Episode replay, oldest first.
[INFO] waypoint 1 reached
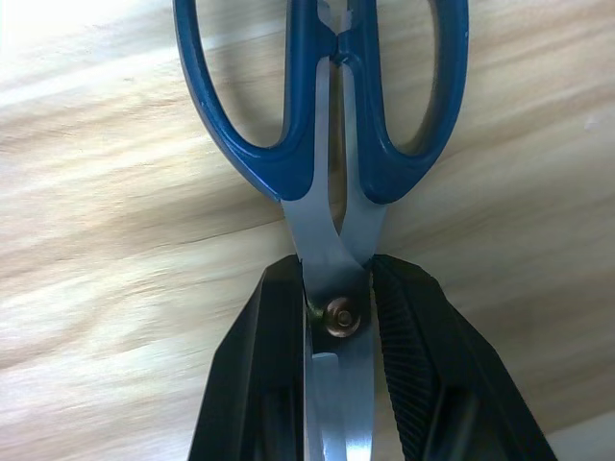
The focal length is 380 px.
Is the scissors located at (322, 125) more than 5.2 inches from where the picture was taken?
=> No
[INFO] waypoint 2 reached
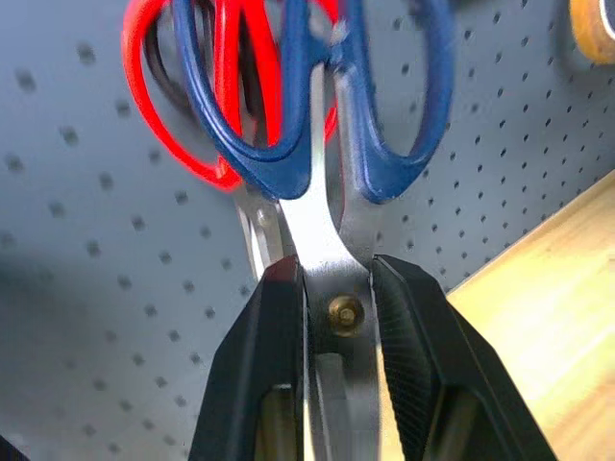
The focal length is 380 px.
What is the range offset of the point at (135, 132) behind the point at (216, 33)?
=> Around 1.1 inches
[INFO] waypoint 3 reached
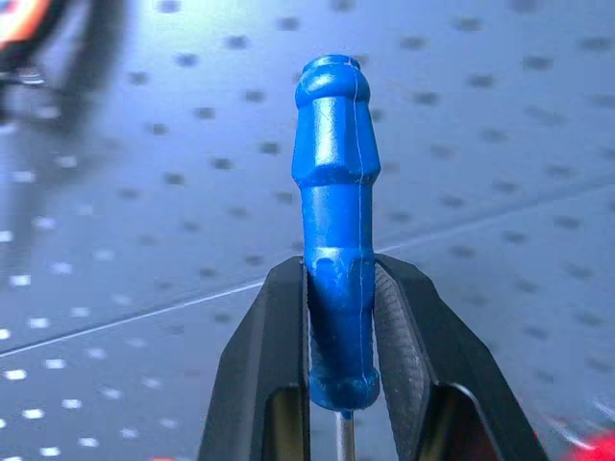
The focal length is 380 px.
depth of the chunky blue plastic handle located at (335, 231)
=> Around 3.5 inches
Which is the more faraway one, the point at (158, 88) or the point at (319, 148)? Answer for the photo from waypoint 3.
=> The point at (158, 88)
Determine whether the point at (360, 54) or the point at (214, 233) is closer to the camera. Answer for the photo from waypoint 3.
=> The point at (360, 54)
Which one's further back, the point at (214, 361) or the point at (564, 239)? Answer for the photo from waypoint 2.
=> The point at (564, 239)
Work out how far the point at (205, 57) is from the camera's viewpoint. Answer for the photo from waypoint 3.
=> Around 6.6 inches
